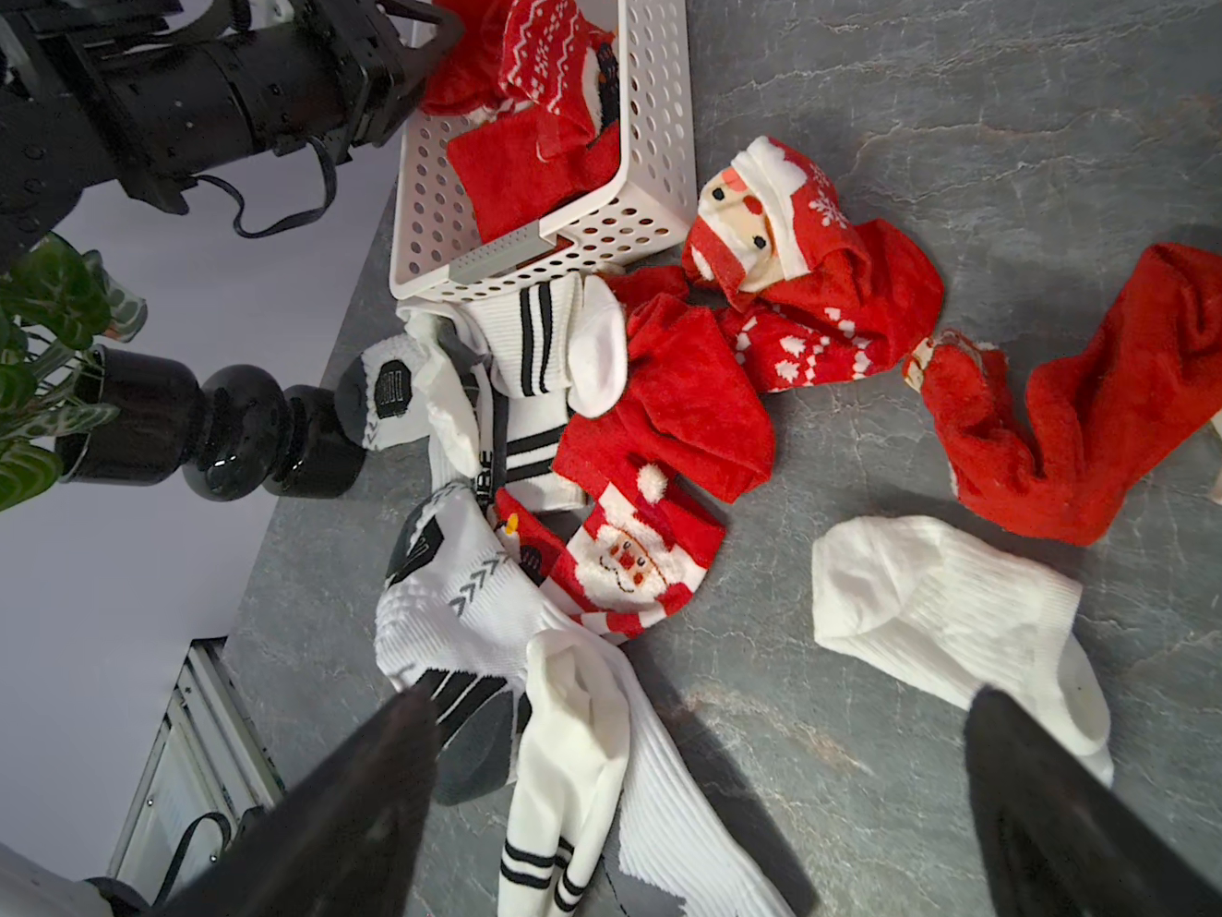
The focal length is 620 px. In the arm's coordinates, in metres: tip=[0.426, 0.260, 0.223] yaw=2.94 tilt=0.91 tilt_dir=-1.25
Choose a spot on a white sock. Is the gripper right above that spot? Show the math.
White sock: pixel (945, 607)
Where the gripper would land: (952, 638)
Offset right in the picture ≈ -0.001 m
Offset up in the picture ≈ 0.011 m
Picture right, in the arm's axes = (cos(yaw), sin(yaw)) = (cos(2.94), sin(2.94)) = (-0.980, 0.200)
Picture up, in the arm's axes = (-sin(yaw), cos(yaw)) = (-0.200, -0.980)
Move = offset right * picture right + offset up * picture up = -0.001 * (-0.980, 0.200) + 0.011 * (-0.200, -0.980) = (-0.001, -0.011) m
Target = tip + move = (0.426, 0.260) + (-0.001, -0.011) = (0.425, 0.249) m
Distance to move = sqrt((-0.001)^2 + (-0.011)^2) = 0.011 m
Lined up (within 0.02 m)? 0.011 < 0.02, so yes
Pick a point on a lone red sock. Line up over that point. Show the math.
Lone red sock: pixel (1127, 395)
Where the gripper would land: (952, 638)
Offset right in the picture ≈ 0.070 m
Offset up in the picture ≈ 0.079 m
Picture right, in the arm's axes = (cos(yaw), sin(yaw)) = (cos(2.94), sin(2.94)) = (-0.980, 0.200)
Picture up, in the arm's axes = (-sin(yaw), cos(yaw)) = (-0.200, -0.980)
Move = offset right * picture right + offset up * picture up = 0.070 * (-0.980, 0.200) + 0.079 * (-0.200, -0.980) = (-0.084, -0.063) m
Target = tip + move = (0.426, 0.260) + (-0.084, -0.063) = (0.342, 0.197) m
Distance to move = sqrt((-0.084)^2 + (-0.063)^2) = 0.105 m
Lined up already (within 0.02 m)? 0.105 >= 0.02, so no
